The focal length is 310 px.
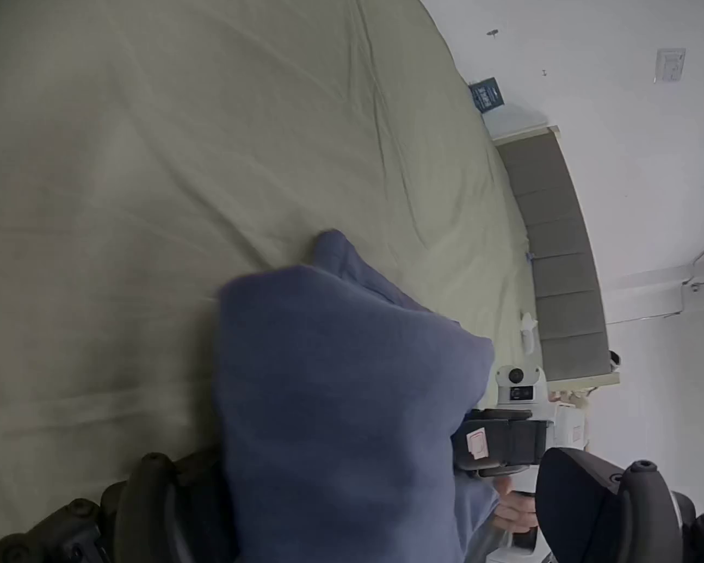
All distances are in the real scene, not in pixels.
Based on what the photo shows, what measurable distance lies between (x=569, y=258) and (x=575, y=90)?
2.611 feet

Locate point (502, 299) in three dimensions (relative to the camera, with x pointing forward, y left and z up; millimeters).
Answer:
(565, -300, -33)

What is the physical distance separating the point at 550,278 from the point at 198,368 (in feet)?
4.061

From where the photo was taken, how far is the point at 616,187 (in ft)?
5.158

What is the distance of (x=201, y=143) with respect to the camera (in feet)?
0.308

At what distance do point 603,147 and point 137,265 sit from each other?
2025 millimetres

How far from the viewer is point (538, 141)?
117.5cm

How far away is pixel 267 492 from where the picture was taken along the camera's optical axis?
65mm

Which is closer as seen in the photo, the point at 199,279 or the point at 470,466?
the point at 199,279

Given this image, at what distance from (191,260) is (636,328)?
3.727 meters

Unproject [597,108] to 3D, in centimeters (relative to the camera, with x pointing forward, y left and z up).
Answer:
(101.3, -111.9, 88.9)

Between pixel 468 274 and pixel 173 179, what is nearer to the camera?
pixel 173 179

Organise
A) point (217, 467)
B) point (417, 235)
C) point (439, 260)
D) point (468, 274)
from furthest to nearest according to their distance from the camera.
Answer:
1. point (468, 274)
2. point (439, 260)
3. point (417, 235)
4. point (217, 467)

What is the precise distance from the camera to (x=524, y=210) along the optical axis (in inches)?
45.04

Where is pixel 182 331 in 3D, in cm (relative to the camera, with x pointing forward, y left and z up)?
(8.1, 4.9, -1.3)

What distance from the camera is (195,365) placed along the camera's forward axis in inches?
3.22

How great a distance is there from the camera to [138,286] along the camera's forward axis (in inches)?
2.84

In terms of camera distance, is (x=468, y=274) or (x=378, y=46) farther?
(x=468, y=274)

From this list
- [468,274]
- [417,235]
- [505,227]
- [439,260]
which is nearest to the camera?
[417,235]

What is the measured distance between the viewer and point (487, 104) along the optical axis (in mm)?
1153

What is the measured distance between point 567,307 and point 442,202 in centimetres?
97.7

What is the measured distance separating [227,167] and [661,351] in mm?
3849

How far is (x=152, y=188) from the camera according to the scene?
7.9 centimetres
